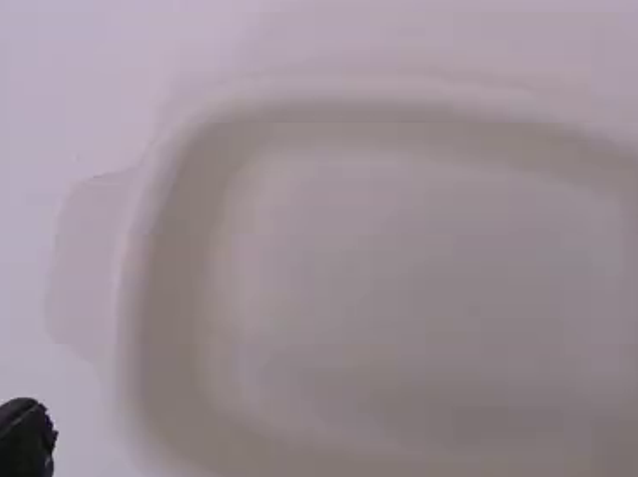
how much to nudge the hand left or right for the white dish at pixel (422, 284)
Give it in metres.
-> 0.017 metres right.
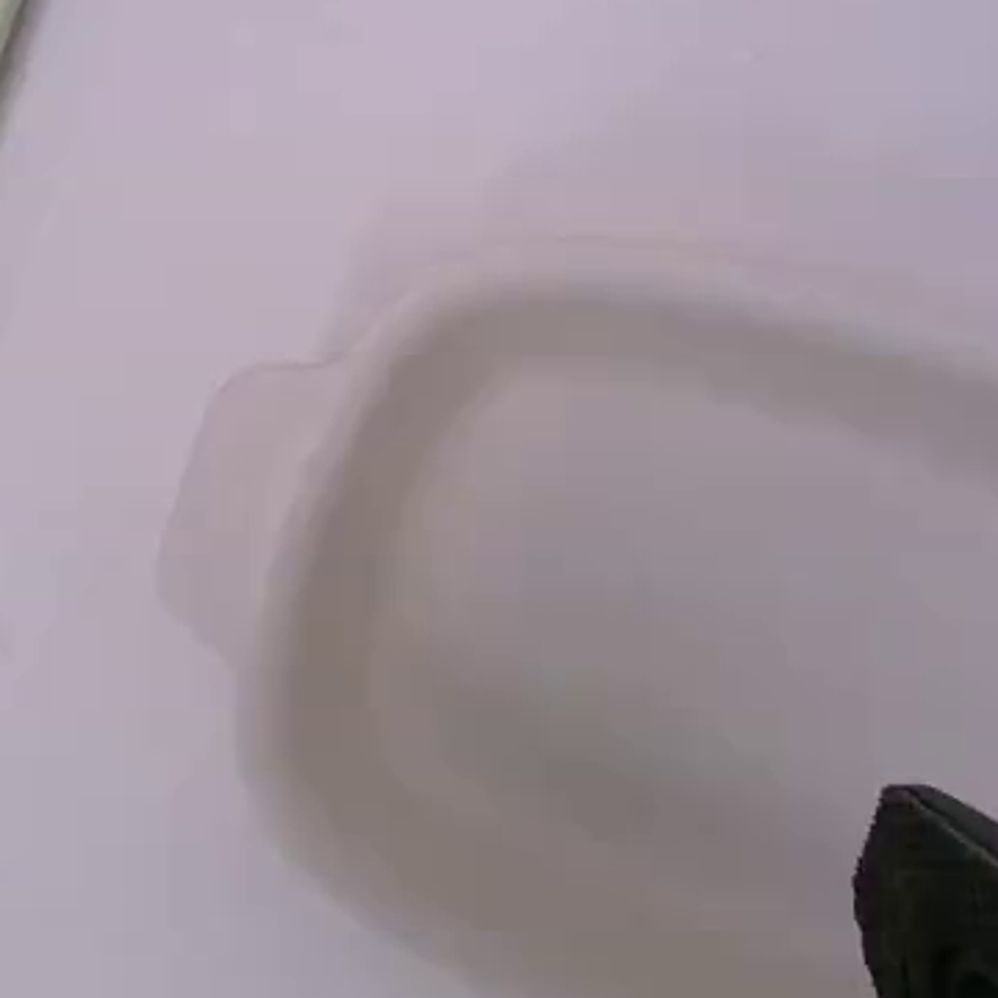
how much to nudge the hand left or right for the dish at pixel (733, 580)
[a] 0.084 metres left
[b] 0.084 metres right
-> b
